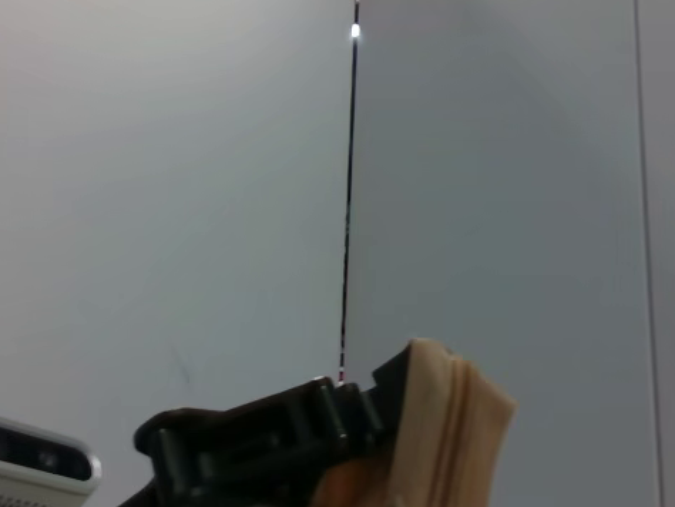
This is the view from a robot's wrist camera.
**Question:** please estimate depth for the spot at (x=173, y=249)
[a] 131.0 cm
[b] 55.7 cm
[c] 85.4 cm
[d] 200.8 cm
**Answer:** c

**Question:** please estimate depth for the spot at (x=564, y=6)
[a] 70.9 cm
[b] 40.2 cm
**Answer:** a

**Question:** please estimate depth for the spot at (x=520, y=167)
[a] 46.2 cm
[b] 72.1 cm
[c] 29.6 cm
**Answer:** b

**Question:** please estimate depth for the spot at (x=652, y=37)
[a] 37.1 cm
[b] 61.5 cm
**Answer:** b

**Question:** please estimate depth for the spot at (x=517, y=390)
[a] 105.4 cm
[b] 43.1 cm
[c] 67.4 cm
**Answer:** c

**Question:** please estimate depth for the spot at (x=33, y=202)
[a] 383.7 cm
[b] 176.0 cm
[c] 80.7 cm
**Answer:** c

